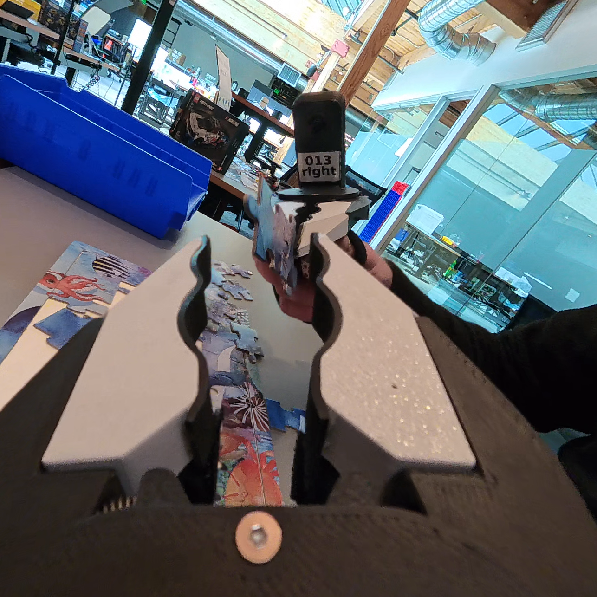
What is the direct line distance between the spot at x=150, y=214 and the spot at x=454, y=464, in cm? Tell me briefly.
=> Around 50.3 cm, point to point.
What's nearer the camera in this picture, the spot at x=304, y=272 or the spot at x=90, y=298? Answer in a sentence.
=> That's the spot at x=304, y=272.
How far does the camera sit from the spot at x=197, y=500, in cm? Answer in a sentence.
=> I'd estimate 22.7 cm.
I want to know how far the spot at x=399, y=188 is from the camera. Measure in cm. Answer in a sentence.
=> It's about 477.5 cm away.
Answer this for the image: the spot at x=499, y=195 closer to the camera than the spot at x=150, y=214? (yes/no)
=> No.
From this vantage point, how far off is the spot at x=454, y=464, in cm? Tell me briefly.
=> Close to 6.6 cm.
